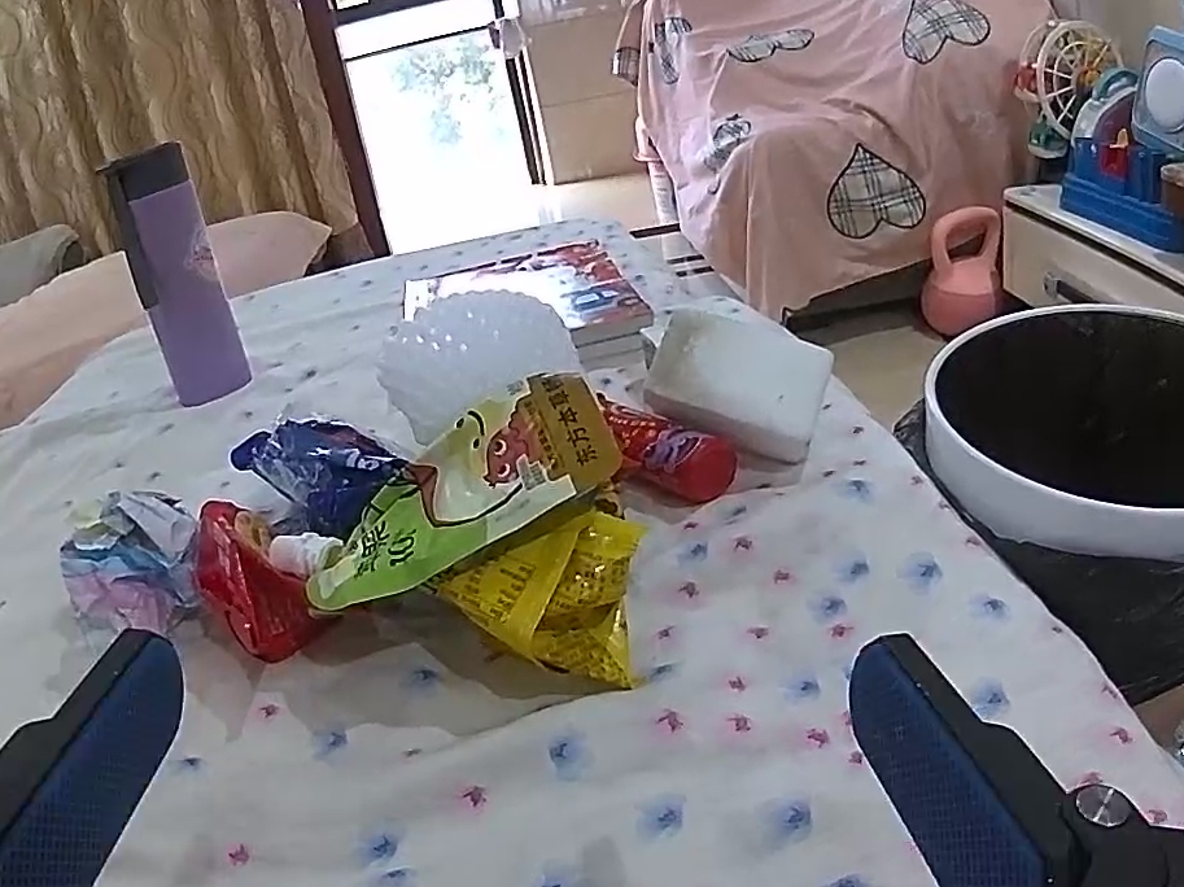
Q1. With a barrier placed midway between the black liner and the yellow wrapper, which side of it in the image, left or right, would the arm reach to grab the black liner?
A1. right

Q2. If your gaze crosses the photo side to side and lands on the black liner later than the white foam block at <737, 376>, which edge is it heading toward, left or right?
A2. right

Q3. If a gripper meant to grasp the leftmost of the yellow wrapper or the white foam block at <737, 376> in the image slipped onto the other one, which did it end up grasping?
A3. the white foam block

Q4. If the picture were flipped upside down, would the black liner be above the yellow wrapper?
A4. no

